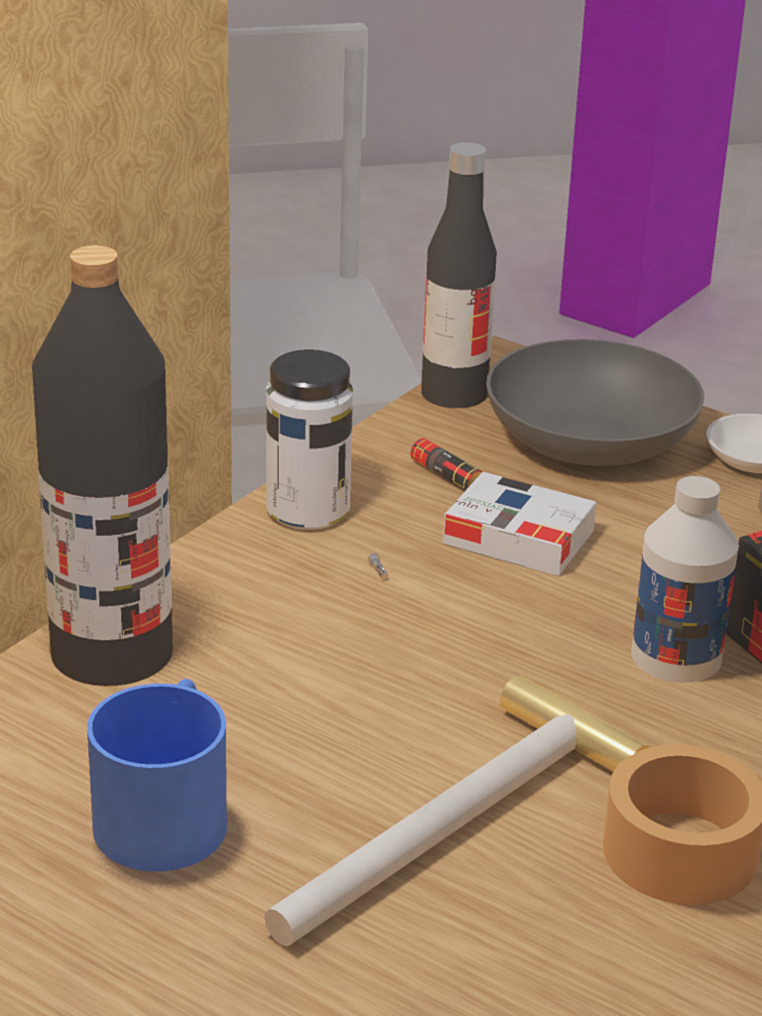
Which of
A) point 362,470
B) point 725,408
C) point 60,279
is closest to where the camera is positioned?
point 362,470

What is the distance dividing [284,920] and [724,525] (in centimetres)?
43.7

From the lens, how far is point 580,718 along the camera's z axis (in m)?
1.39

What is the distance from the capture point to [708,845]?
124.5 cm

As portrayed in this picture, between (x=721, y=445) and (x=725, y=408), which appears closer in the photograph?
(x=721, y=445)

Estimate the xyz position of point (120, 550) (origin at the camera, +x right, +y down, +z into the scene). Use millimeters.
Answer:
(-176, 29, 1388)

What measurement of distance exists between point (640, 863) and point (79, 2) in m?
0.96

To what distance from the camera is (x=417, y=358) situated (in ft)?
12.86

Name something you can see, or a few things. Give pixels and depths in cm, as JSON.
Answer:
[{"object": "jar", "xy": [309, 439], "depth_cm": 158.1}]

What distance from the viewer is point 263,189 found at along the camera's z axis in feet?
15.14

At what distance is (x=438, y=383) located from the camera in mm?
1804

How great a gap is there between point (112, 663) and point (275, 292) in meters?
1.71

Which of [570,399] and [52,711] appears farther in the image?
[570,399]

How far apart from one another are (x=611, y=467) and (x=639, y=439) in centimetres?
6.6

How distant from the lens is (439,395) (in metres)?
1.81

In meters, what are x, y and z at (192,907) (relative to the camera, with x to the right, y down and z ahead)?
(-0.115, 0.244, 1.254)

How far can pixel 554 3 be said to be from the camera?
4.65m

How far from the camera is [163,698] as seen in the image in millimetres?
1313
